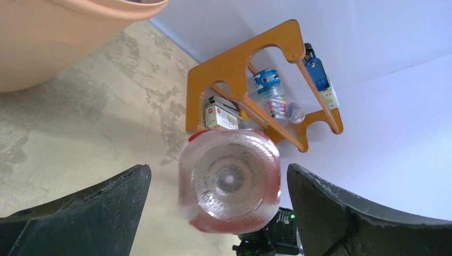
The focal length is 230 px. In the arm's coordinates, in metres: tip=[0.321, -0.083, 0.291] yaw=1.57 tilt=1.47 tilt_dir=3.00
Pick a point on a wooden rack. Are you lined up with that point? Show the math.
Wooden rack: pixel (225, 69)
Going straight down, the gripper lands at: (33, 215)
Error right in the picture ≈ 0.212 m
Error up in the picture ≈ 0.361 m
Picture right, in the arm's axes = (cos(yaw), sin(yaw)) = (cos(1.57), sin(1.57)) = (0.001, 1.000)
Picture up, in the arm's axes = (-sin(yaw), cos(yaw)) = (-1.000, 0.001)
Move = error right × picture right + error up × picture up = 0.212 × (0.001, 1.000) + 0.361 × (-1.000, 0.001) = (-0.361, 0.212) m
New position = tip + move = (0.321, -0.083) + (-0.361, 0.212) = (-0.040, 0.129) m
Distance to move = √((-0.361)² + 0.212²) = 0.419 m
Lined up (within 0.02 m)? 0.419 ≥ 0.02, so no
